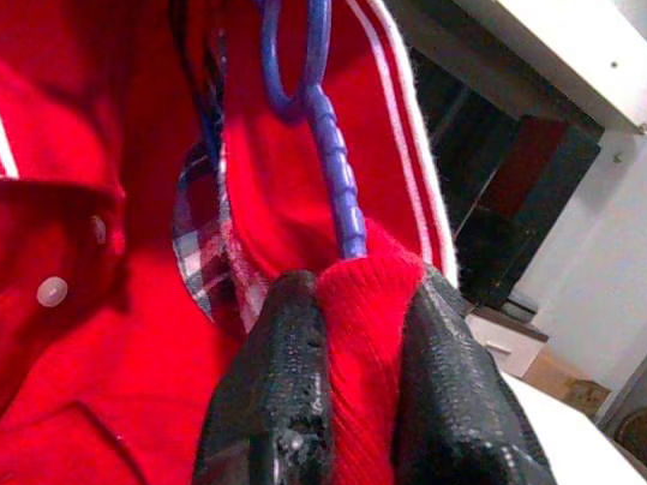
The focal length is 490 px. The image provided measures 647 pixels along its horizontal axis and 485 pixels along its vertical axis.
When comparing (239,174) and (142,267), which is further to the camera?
(142,267)

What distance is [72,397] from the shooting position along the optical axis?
17.7 centimetres

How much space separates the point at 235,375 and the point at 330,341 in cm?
1.4

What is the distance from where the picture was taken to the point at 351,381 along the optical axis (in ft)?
0.216

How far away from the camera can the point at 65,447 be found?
0.543 feet

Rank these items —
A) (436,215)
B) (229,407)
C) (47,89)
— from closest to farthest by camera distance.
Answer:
(229,407) → (436,215) → (47,89)

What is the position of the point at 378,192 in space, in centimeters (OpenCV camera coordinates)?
(1.2, -1.1, 10.7)

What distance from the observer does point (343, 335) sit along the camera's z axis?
0.068 meters

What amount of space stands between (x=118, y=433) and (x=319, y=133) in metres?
0.123

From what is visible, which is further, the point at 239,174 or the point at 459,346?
the point at 239,174

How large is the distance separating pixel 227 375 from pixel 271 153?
7.2cm

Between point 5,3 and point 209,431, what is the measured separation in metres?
0.141

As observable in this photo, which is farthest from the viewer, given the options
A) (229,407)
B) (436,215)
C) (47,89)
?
(47,89)

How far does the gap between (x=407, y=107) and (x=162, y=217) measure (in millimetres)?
115

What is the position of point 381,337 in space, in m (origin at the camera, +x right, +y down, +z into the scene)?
(0.008, 0.013, 0.067)

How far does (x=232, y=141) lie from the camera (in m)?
0.136

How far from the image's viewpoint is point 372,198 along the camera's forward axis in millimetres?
107

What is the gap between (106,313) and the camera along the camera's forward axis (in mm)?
189

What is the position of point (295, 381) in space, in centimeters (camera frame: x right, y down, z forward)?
(-0.3, 1.7, 6.1)

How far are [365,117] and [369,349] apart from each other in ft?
0.207

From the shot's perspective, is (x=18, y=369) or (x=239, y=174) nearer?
(x=239, y=174)

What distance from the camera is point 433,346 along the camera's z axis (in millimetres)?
64

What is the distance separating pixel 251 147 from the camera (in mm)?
130
